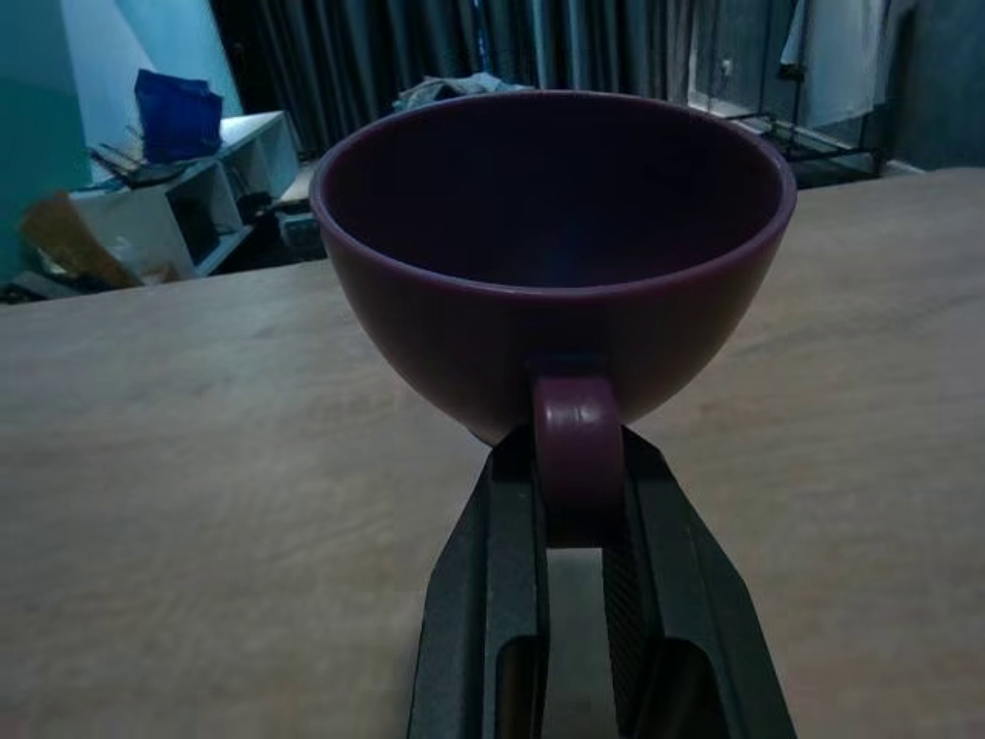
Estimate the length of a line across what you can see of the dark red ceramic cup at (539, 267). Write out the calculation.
Actual span ~ 8.7 cm
Edges: (337, 145), (703, 367)
Span in pixels = sqrt((703 - 337)**2 + (367 - 145)**2) = 428 px
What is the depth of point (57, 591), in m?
0.222
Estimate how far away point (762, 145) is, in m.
0.125
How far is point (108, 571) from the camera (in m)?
0.227
